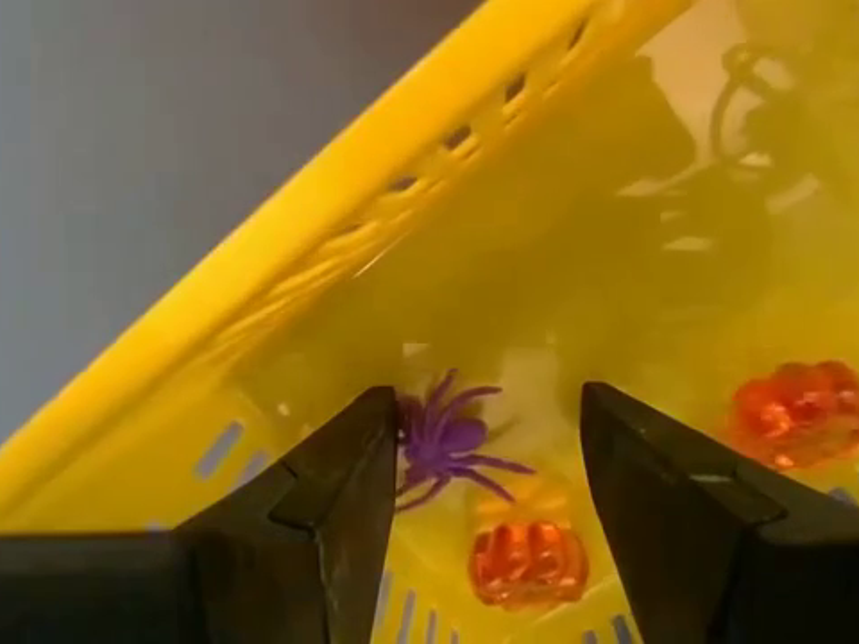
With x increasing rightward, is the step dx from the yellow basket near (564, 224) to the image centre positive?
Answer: no
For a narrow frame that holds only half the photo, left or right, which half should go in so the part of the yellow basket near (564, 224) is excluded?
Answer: left
